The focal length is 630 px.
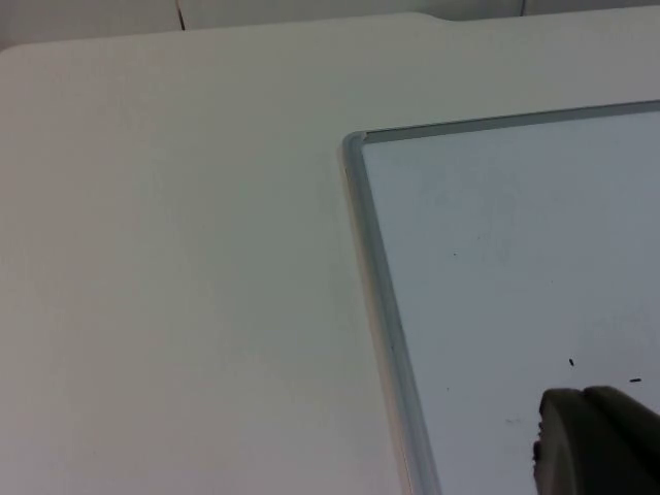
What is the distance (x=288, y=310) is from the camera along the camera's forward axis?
460mm

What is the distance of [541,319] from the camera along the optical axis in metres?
0.451

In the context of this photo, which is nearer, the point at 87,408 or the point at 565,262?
the point at 87,408

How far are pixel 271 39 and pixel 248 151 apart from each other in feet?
0.626

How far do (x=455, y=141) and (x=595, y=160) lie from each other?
12.2cm

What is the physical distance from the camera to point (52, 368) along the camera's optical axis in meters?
0.428

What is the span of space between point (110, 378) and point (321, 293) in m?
0.156

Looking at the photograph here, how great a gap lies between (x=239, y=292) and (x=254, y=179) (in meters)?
0.125

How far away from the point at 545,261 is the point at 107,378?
0.327 m

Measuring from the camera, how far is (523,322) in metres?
0.450

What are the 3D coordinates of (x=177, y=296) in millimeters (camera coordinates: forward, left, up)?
(469, 115, -28)

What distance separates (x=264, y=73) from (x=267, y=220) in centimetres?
21.4

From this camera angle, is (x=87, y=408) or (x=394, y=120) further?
(x=394, y=120)

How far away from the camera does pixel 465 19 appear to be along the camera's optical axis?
0.776 m

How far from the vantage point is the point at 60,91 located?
634 millimetres

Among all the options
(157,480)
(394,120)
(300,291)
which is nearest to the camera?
(157,480)

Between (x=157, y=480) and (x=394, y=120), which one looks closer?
(x=157, y=480)

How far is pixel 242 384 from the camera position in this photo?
0.421 meters

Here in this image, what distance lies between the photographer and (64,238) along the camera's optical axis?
504mm

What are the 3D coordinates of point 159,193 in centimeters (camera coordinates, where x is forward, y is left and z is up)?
(54.0, 14.9, 5.6)

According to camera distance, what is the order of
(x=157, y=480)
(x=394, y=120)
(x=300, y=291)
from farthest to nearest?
(x=394, y=120) → (x=300, y=291) → (x=157, y=480)

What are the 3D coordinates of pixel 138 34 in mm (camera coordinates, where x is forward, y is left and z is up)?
(706, 216, 248)

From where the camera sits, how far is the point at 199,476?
0.381 meters
